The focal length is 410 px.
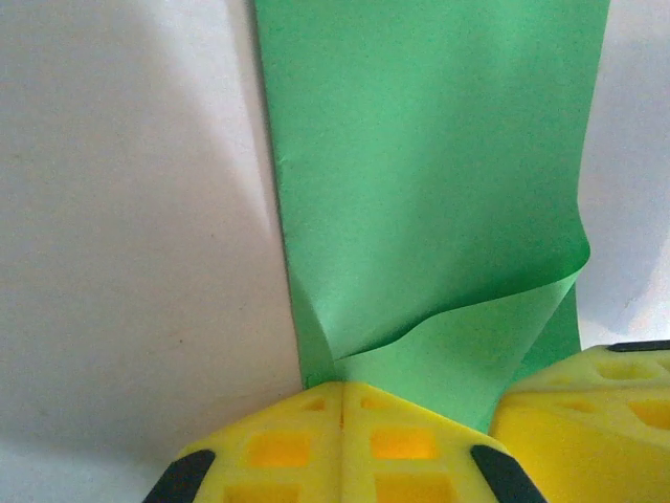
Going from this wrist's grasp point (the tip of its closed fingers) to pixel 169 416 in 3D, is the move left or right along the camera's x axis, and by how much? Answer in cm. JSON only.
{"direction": "left", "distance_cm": 3.0}

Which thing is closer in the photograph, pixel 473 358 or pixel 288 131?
pixel 288 131

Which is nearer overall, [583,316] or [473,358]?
[473,358]

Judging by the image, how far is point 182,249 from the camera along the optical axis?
0.063m

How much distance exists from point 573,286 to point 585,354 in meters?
0.042

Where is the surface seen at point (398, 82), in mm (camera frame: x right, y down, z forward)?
(11, -31, 75)

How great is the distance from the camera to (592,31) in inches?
4.05

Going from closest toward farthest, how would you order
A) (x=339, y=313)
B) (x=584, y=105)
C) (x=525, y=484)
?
(x=525, y=484), (x=339, y=313), (x=584, y=105)

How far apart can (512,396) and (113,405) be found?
7.6cm

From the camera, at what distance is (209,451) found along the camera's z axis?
0.063 meters

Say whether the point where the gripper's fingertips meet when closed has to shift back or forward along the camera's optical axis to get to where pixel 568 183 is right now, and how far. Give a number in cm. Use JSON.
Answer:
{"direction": "forward", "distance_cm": 2.8}

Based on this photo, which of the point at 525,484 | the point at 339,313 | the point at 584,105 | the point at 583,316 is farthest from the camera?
the point at 583,316

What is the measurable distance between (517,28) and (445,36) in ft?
0.073

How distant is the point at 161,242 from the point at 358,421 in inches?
1.74

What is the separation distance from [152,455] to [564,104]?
0.404 feet

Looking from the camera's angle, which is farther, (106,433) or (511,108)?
(511,108)

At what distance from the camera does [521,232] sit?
0.115m

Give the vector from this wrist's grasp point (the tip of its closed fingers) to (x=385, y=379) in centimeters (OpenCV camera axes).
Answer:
(1.1, -0.4, 0.6)

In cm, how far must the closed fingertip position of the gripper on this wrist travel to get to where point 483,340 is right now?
4.8

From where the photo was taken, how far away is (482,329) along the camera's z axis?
115 mm

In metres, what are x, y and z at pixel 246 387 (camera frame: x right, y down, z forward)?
(-0.017, 0.026, 0.078)

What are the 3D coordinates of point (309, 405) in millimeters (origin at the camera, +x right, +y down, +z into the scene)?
(-5, 30, 80)

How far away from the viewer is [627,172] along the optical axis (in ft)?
0.463

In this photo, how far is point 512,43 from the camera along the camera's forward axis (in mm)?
88

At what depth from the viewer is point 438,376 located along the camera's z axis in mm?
111

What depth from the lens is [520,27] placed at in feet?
0.288

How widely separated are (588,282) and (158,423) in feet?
0.498
